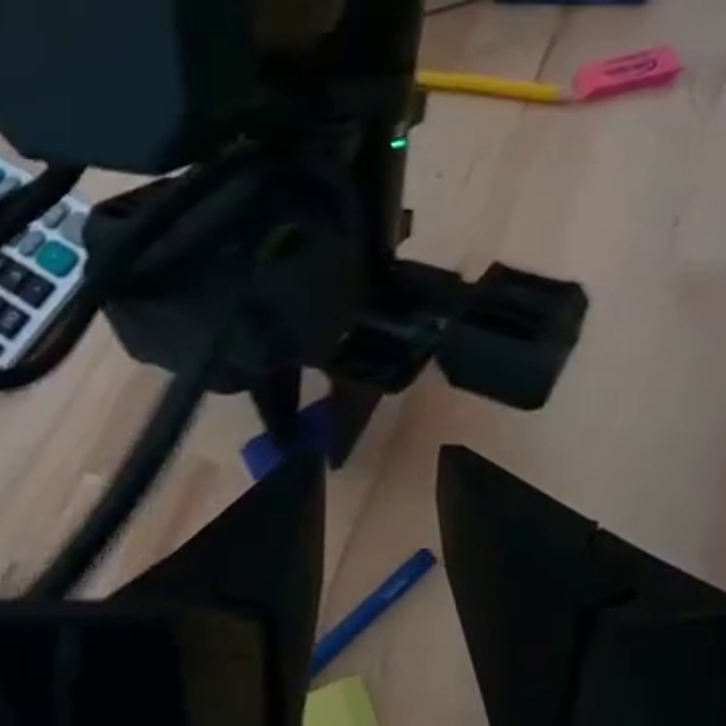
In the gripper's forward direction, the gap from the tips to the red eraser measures 0.273 metres.
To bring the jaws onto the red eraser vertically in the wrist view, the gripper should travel 0.087 metres up.
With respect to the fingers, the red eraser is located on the right.
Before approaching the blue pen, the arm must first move 0.022 metres to the right and 0.104 metres down.
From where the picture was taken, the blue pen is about 0.254 metres away.
